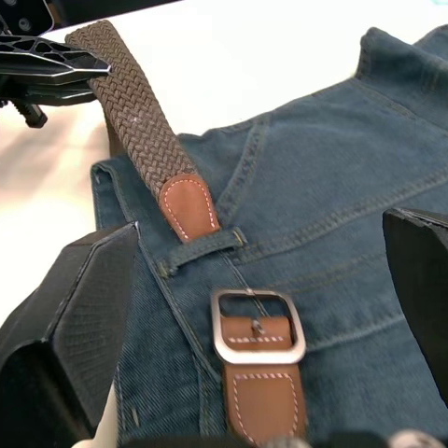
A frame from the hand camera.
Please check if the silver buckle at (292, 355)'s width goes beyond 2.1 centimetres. Yes
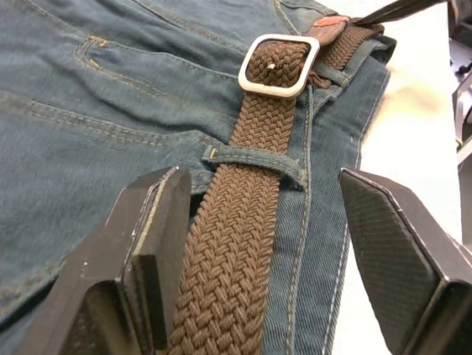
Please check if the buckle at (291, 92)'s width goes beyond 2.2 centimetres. Yes
